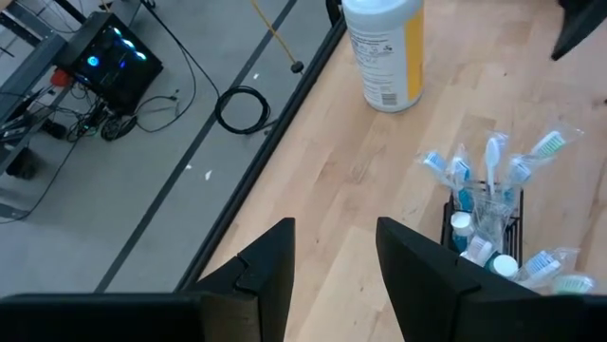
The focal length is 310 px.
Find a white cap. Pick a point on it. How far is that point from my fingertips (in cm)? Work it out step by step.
Where the fingertips would meet: pixel (334, 227), depth ≈ 11.0 cm
White cap: pixel (462, 226), depth ≈ 33.5 cm
Ahead = object depth − fingertip depth = 33.5 − 11.0 = 22.5 cm
Right of the fingertips ≈ 16.2 cm
Down from the fingertips ≈ 3.9 cm
Distance = √(ahead² + right² + down²) = √(22.5² + 16.2² + 3.9²) = 28.0 cm
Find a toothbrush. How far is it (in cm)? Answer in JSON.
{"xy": [551, 143], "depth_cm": 26.6}
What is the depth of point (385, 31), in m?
0.398
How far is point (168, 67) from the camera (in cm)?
230.3
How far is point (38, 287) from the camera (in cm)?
181.1
